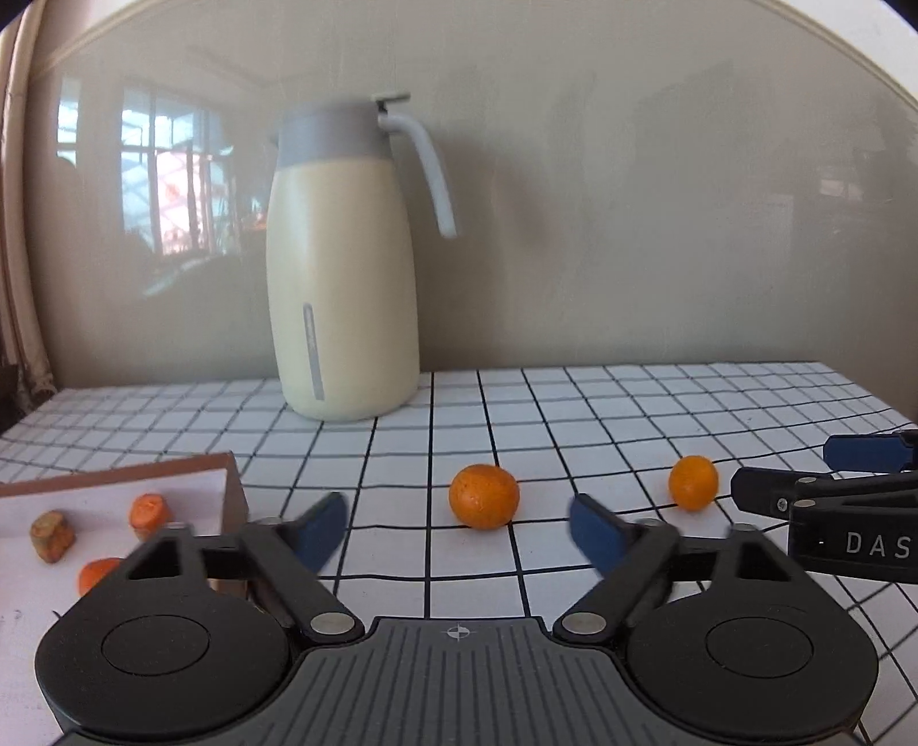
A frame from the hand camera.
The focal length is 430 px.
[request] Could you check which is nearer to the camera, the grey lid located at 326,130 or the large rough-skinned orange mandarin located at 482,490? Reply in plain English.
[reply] In the comparison between the grey lid located at 326,130 and the large rough-skinned orange mandarin located at 482,490, the closer to the camera is the large rough-skinned orange mandarin.
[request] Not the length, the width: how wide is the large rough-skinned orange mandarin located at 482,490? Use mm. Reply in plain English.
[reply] A gripper closing on the large rough-skinned orange mandarin located at 482,490 needs an opening of about 39mm.
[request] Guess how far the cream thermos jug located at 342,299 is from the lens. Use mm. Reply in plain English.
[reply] In camera coordinates, the cream thermos jug located at 342,299 has a depth of 317mm.
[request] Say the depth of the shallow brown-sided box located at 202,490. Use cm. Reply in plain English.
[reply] The camera sees the shallow brown-sided box located at 202,490 at a depth of 22.6cm.
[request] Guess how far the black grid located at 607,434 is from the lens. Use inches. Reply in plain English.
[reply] The distance from the camera to the black grid located at 607,434 is 12.9in.
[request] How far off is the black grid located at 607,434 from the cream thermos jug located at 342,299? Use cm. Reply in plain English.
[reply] The direct distance between the cream thermos jug located at 342,299 and the black grid located at 607,434 works out to 23.2cm.
